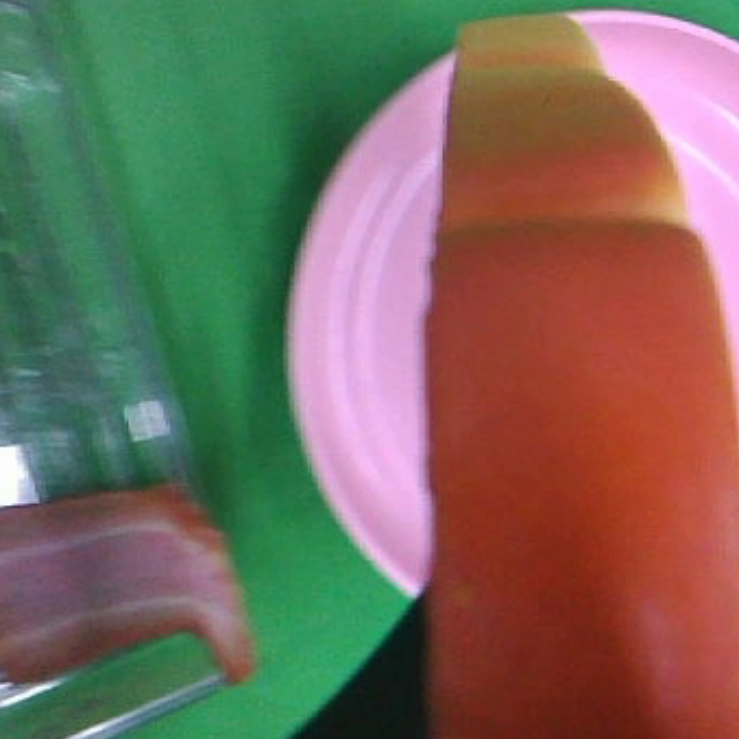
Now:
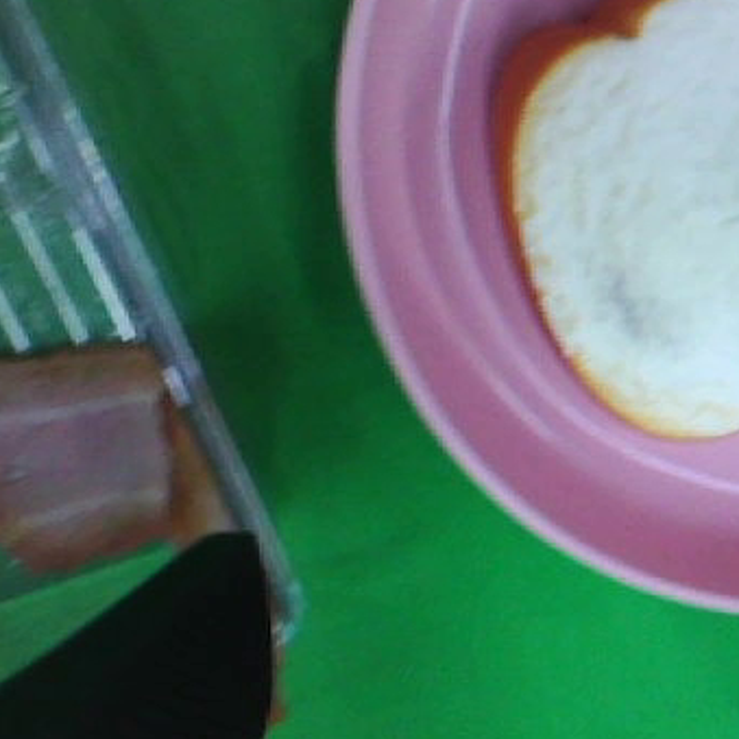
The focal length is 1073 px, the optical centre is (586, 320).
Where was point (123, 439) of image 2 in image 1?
[105, 566]
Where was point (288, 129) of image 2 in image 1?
[246, 332]
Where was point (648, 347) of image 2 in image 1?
hidden
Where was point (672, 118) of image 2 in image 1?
hidden
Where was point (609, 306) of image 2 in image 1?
hidden
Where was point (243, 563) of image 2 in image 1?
on the gripper
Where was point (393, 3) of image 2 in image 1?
[333, 239]
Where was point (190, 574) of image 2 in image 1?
on the gripper
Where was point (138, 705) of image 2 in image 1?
on the gripper
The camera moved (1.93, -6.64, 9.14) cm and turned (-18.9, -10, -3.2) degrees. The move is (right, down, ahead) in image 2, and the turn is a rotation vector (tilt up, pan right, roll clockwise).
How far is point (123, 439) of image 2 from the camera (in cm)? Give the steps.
Match in image 1: (105, 566)
Lens distortion: small
Corrected for the turn = (105, 566) rotated by (18.9, 10, 3.2) degrees = (320, 183)
Disparity in y = 183 − 439 = -256 px
Pixels from centre = 183 − 320 = -137 px
Depth = (focal length × move down − pixels from centre × move ahead) / disparity = (1073 × (-6.64) − (-137) × 9.14) / (-256) = (-7124.72 − (-1252.18)) / (-256) = -5872.54 / (-256) = 22.9 cm
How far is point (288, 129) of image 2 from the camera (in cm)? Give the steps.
Match in image 1: (246, 332)
Lens distortion: small
Corrected for the turn = (246, 332) rotated by (18.9, 10, 3.2) degrees = (442, -42)
Disparity in y = -42 − 129 = -171 px
Pixels from centre = -42 − 320 = -362 px
Depth = (focal length × move down − pixels from centre × move ahead) / disparity = (1073 × (-6.64) − (-362) × 9.14) / (-171) = (-7124.72 − (-3308.68)) / (-171) = -3816.04 / (-171) = 22.3 cm
